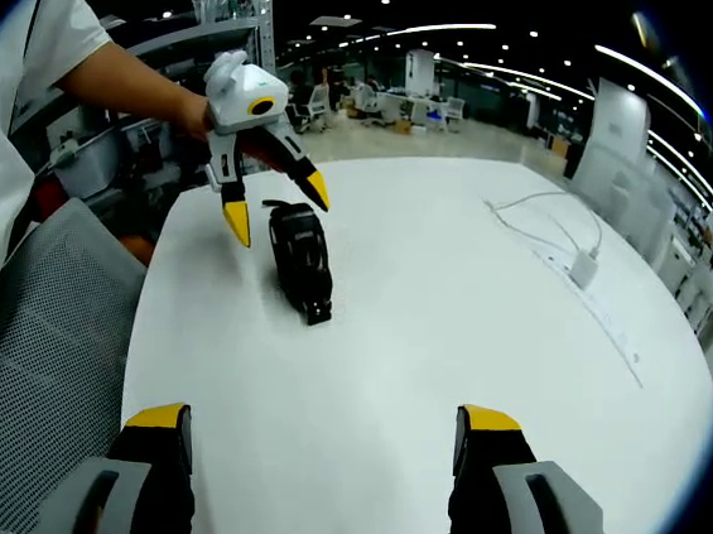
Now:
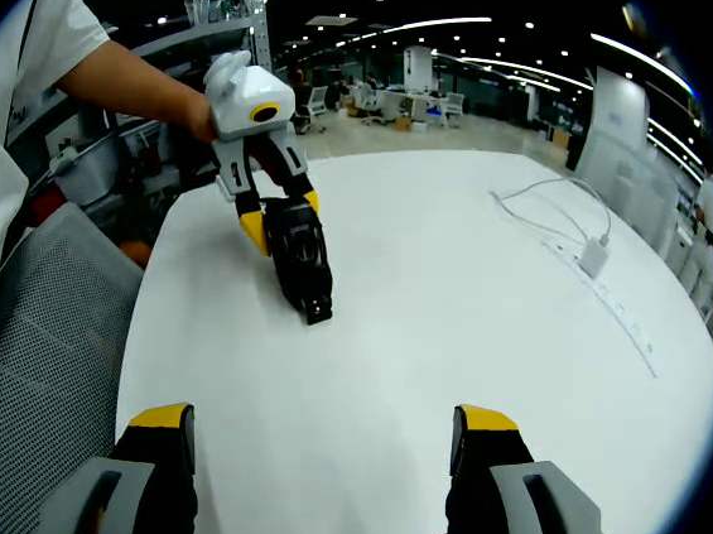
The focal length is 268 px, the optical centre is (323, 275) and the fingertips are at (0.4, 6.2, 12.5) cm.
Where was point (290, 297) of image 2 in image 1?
[292, 298]
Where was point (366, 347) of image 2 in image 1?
[363, 349]
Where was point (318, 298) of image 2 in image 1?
[319, 301]
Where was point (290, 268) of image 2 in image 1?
[294, 272]
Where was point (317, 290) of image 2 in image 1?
[318, 293]
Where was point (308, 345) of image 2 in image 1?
[307, 347]
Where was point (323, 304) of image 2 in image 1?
[323, 306]
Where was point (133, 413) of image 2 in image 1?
[130, 413]
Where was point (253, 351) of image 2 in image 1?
[254, 351]
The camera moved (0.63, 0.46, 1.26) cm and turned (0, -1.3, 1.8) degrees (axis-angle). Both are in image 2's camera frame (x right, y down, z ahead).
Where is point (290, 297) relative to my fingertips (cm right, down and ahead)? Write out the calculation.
Match in image 1: (292, 298)
Lens distortion: small
Without the rotation = (292, 298) rotated by (0, 1.3, -1.8) degrees = (299, 299)
Disparity in x = 299 − 290 = 9 px, too small to triangulate
Estimated depth ≈ 24.1 cm
Right of the camera = (x − centre x) × depth / focal length = (290 − 323) × 24.1 / 268 = -3.0 cm
Down from the camera = (y − centre y) × depth / focal length = (297 − 275) × 24.1 / 268 = 2.0 cm
Offset = (right, down, depth) − fingertips = (-3.0, 2.0, 24.1) − (0.4, 6.2, 12.5) = (-3.4, -4.2, 11.6) cm
Would the fingertips close on that exact spot? no
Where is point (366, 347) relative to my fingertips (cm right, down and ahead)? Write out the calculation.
Match in image 1: (363, 349)
Lens distortion: small
Without the rotation = (363, 349) rotated by (0, 1.3, -1.8) degrees = (372, 348)
Disparity in x = 372 − 366 = 6 px, too small to triangulate
Estimated depth ≈ 21.0 cm
Right of the camera ≈ 3.5 cm
Down from the camera ≈ 5.8 cm
Offset = (right, down, depth) − fingertips = (3.5, 5.8, 21.0) − (0.4, 6.2, 12.5) = (3.1, -0.4, 8.5) cm
Would the fingertips close on that exact spot? no
